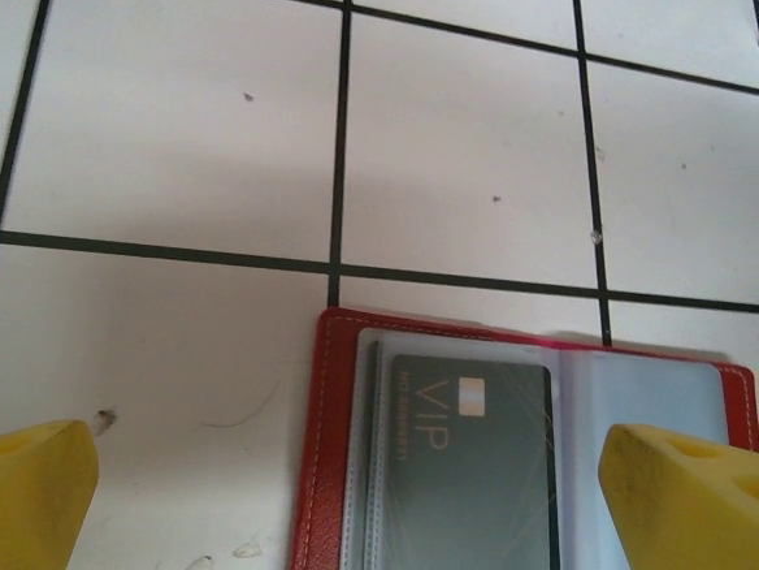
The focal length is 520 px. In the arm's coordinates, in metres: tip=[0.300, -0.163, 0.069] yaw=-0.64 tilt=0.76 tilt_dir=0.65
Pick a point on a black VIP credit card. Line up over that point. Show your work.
Black VIP credit card: pixel (468, 504)
Going straight down, the gripper lands at: (294, 430)
Offset right in the picture ≈ 0.049 m
Offset up in the picture ≈ -0.021 m
Picture right, in the arm's axes = (cos(yaw), sin(yaw)) = (cos(-0.64), sin(-0.64)) = (0.802, -0.597)
Picture up, in the arm's axes = (-sin(yaw), cos(yaw)) = (0.597, 0.802)
Move = offset right × picture right + offset up × picture up = 0.049 × (0.802, -0.597) + (-0.021) × (0.597, 0.802) = (0.027, -0.046) m
Target = tip + move = (0.300, -0.163) + (0.027, -0.046) = (0.327, -0.209) m
Length of the move = √(0.027² + (-0.046)²) = 0.053 m
Lined up already (within 0.02 m)? 0.053 ≥ 0.02, so no
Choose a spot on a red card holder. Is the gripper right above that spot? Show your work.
Red card holder: pixel (319, 523)
Going straight down, the gripper lands at: (294, 430)
Offset right in the picture ≈ 0.008 m
Offset up in the picture ≈ -0.025 m
Picture right, in the arm's axes = (cos(yaw), sin(yaw)) = (cos(-0.64), sin(-0.64)) = (0.802, -0.597)
Picture up, in the arm's axes = (-sin(yaw), cos(yaw)) = (0.597, 0.802)
Move = offset right × picture right + offset up × picture up = 0.008 × (0.802, -0.597) + (-0.025) × (0.597, 0.802) = (-0.009, -0.025) m
Target = tip + move = (0.300, -0.163) + (-0.009, -0.025) = (0.291, -0.188) m
Length of the move = √((-0.009)² + (-0.025)²) = 0.027 m
Lined up (within 0.02 m)? 0.027 ≥ 0.02, so no
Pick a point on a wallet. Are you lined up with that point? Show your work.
Wallet: pixel (434, 419)
Going straight down, the gripper lands at: (294, 430)
Offset right in the picture ≈ 0.040 m
Offset up in the picture ≈ 0.003 m
Picture right, in the arm's axes = (cos(yaw), sin(yaw)) = (cos(-0.64), sin(-0.64)) = (0.802, -0.597)
Picture up, in the arm's axes = (-sin(yaw), cos(yaw)) = (0.597, 0.802)
Move = offset right × picture right + offset up × picture up = 0.040 × (0.802, -0.597) + 0.003 × (0.597, 0.802) = (0.034, -0.021) m
Target = tip + move = (0.300, -0.163) + (0.034, -0.021) = (0.334, -0.184) m
Length of the move = √(0.034² + (-0.021)²) = 0.040 m
Lined up (within 0.02 m)? 0.040 ≥ 0.02, so no
